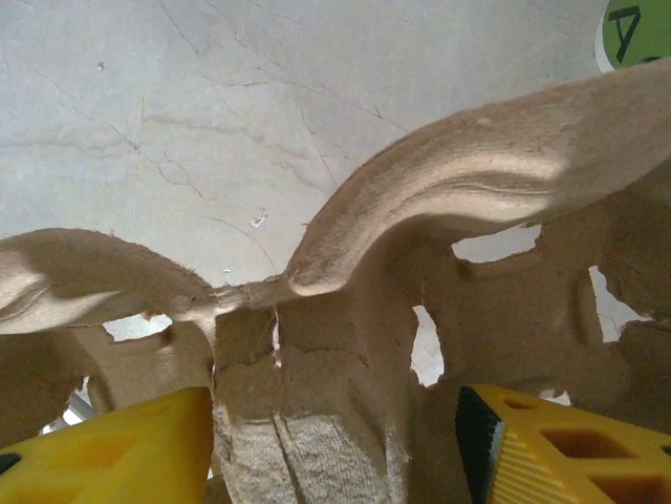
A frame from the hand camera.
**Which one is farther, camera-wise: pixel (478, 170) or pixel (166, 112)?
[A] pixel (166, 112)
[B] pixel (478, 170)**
[A] pixel (166, 112)

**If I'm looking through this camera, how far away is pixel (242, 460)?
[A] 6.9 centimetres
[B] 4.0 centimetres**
[A] 6.9 centimetres

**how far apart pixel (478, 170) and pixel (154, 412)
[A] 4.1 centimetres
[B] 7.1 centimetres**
[B] 7.1 centimetres

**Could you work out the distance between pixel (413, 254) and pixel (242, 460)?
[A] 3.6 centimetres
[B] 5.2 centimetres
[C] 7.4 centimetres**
[B] 5.2 centimetres

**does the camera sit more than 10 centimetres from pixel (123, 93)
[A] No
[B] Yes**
[B] Yes

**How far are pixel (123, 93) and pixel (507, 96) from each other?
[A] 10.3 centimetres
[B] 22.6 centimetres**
[B] 22.6 centimetres

